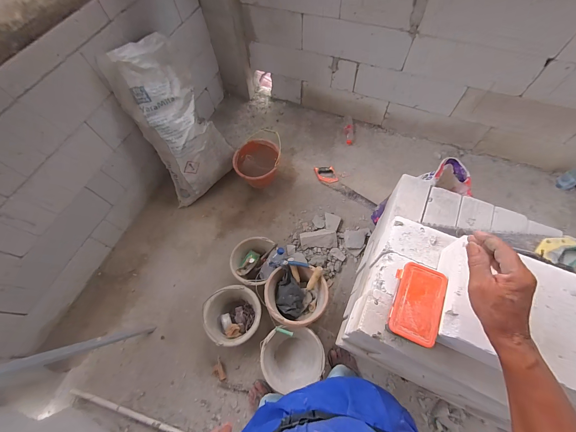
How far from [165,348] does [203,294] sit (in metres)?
0.303

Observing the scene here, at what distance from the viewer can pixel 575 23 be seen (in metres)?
1.022

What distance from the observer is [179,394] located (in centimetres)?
119.3

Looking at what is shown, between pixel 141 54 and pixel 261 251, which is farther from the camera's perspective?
pixel 261 251

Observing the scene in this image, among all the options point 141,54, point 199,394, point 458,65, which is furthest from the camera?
point 458,65

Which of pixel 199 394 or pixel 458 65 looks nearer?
pixel 199 394

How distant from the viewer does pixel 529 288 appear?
319mm

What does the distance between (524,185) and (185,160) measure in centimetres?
202.2

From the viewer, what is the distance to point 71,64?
38.90 inches

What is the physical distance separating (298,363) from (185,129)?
122.7 centimetres

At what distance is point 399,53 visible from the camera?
1351 millimetres

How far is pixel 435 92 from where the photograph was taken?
1.451 meters

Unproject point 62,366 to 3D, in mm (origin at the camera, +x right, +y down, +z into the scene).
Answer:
(-1061, 711, 1205)

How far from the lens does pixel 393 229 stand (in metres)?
0.625

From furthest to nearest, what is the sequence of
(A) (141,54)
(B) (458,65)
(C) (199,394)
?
(B) (458,65) → (C) (199,394) → (A) (141,54)

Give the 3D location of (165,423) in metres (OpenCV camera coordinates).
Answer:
(-0.546, 0.920, 1.136)

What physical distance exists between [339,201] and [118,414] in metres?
1.494

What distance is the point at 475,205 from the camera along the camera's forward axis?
2.849 feet

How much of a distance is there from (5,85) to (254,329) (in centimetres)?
125.2

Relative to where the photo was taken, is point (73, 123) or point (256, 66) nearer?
point (73, 123)

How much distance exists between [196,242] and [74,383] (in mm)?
878

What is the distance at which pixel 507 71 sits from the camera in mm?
1236

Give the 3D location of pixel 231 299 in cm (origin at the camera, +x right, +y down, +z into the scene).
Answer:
(-27.7, 40.9, 124.8)
